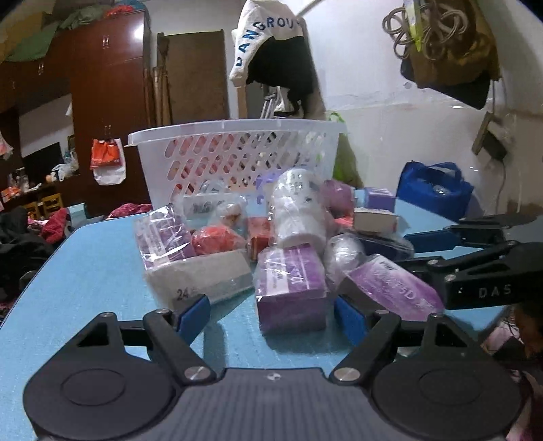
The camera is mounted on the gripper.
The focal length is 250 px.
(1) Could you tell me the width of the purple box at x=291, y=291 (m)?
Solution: 0.039 meters
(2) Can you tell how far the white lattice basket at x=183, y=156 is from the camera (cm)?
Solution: Maybe 26.0 centimeters.
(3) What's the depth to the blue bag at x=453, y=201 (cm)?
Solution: Depth: 55.2 centimeters.
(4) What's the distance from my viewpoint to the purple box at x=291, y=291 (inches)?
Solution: Approximately 5.3 inches.
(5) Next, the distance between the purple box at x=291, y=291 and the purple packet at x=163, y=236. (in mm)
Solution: Looks like 116 millimeters.
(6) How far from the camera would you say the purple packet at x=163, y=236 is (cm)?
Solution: Roughly 19.0 centimeters from the viewpoint.
